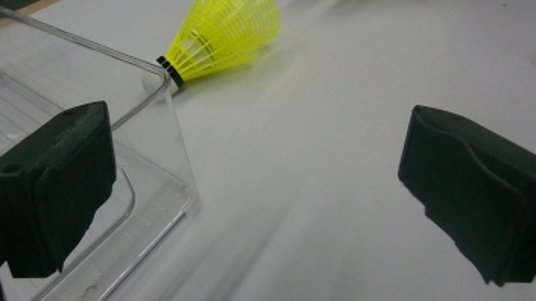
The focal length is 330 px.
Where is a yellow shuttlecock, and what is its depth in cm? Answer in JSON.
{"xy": [233, 22], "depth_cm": 24.6}
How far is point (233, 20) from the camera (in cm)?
24.6
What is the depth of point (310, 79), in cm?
24.6
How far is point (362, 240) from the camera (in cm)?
15.2
